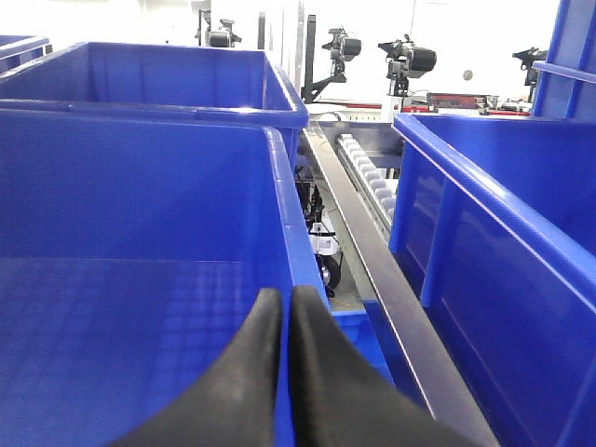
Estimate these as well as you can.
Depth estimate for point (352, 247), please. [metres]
Roughly 0.499 m.

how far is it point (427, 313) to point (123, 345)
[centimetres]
Best guess: 28.5 cm.

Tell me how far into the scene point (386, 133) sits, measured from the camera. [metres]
Close to 1.042 m.

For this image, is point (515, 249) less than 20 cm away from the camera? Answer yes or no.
No.

